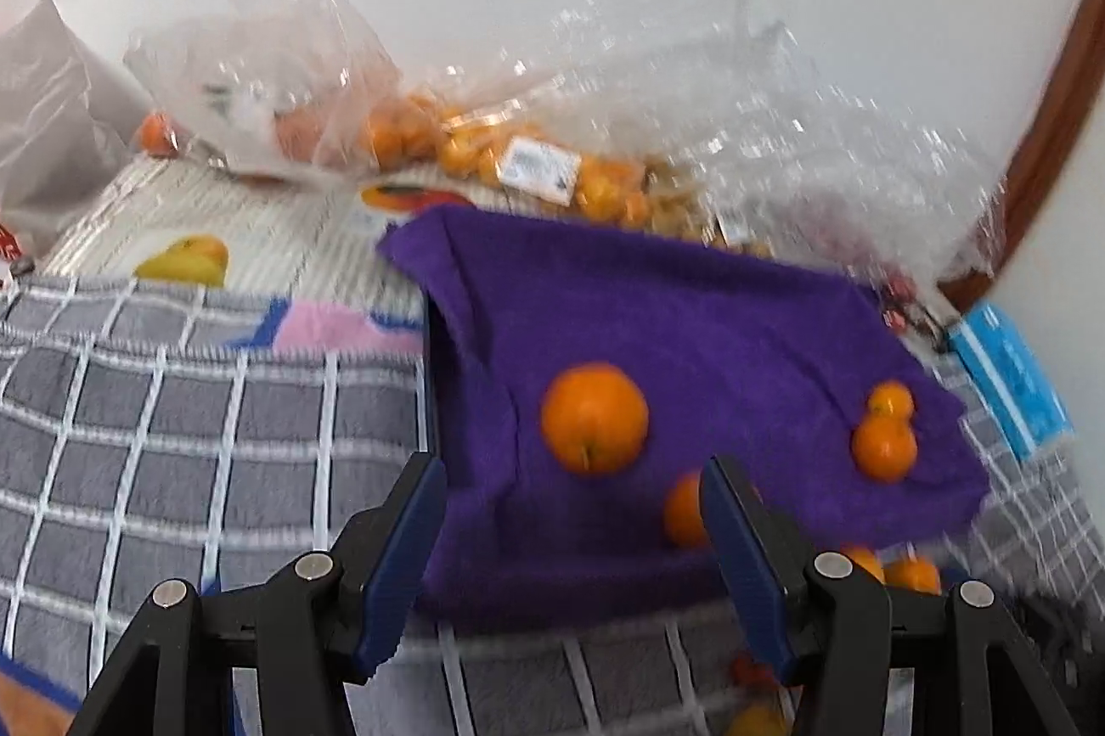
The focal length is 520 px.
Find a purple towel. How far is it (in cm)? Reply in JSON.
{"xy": [758, 362], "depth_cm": 31.1}
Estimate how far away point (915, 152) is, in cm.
29.0
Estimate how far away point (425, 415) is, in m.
0.202
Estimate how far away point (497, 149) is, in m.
0.368
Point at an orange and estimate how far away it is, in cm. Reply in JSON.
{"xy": [593, 412], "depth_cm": 19.4}
